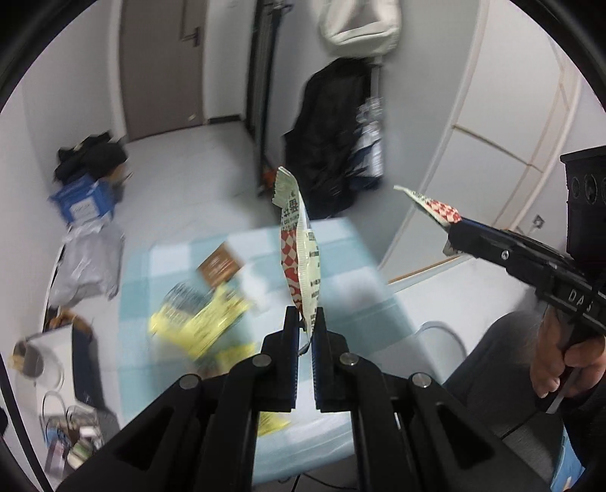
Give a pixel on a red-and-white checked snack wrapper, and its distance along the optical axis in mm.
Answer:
<299, 261>, 98mm
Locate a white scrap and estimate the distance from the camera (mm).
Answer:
<256, 290>, 325mm
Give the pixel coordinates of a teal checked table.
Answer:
<341, 265>
